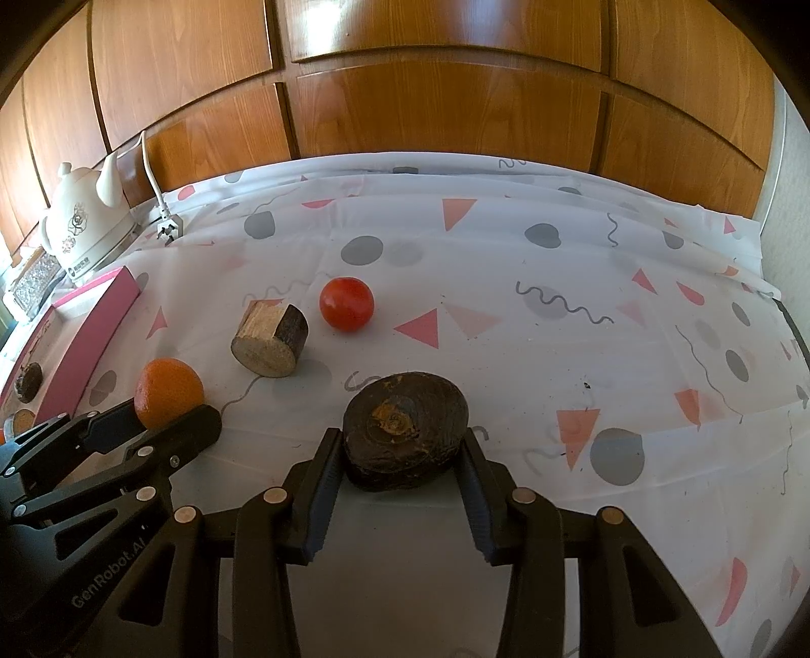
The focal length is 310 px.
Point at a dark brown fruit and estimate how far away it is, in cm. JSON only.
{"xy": [406, 423], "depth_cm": 10.4}
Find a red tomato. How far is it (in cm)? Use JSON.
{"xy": [347, 300], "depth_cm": 15.7}
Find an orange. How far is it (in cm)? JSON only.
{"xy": [170, 387], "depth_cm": 11.5}
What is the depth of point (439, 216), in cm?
21.7
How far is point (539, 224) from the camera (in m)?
0.211
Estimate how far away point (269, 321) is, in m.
0.135
